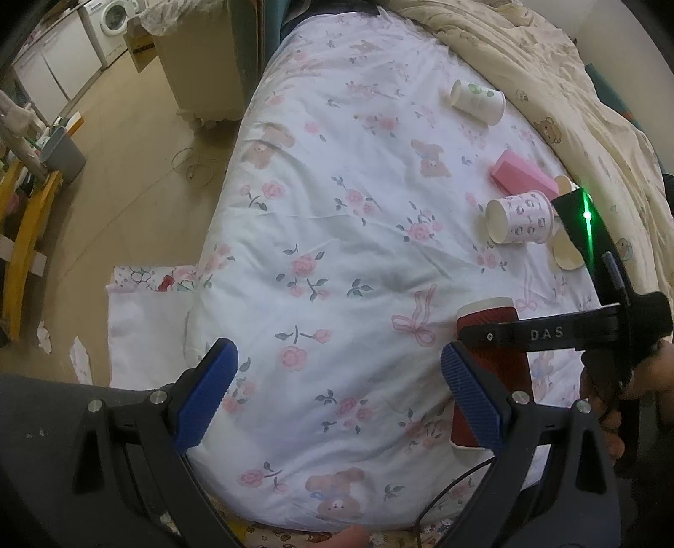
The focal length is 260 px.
Of the white-green cup at <478, 101> and the floor at <127, 169>, which has the smaller depth?
=> the white-green cup
Of the spot at pixel <496, 280> and the spot at pixel <358, 80>, which has the smaller depth?
=> the spot at pixel <496, 280>
Give me the depth of the spot at pixel <385, 186>. A rough figure will do.
=> about 262 mm
Camera-to-pink cup at <522, 177> range? A rough figure will do.
=> about 263 mm
